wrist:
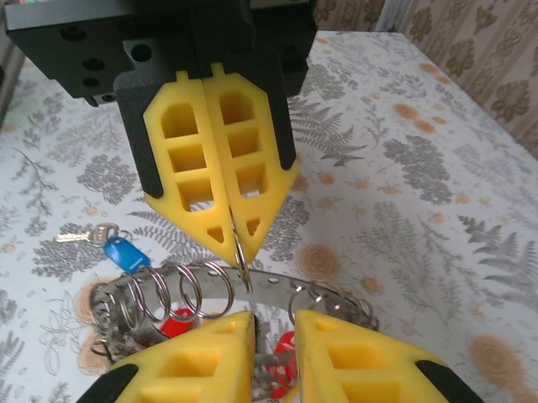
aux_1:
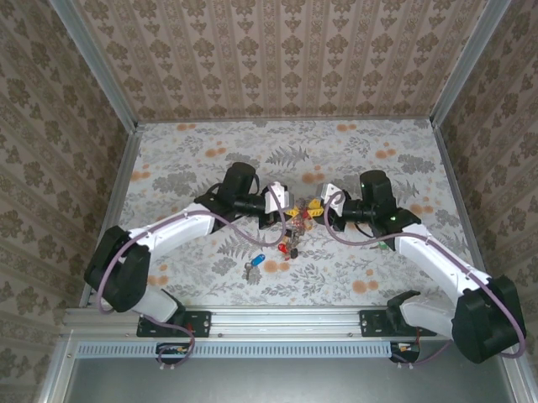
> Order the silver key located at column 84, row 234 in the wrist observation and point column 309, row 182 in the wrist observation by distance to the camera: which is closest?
the silver key located at column 84, row 234 in the wrist observation
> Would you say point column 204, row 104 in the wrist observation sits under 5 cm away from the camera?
no
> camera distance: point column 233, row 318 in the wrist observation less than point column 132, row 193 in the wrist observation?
yes
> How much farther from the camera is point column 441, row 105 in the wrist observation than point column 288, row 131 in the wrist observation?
about 43.5 cm
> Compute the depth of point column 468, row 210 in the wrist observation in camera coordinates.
about 39.6 cm
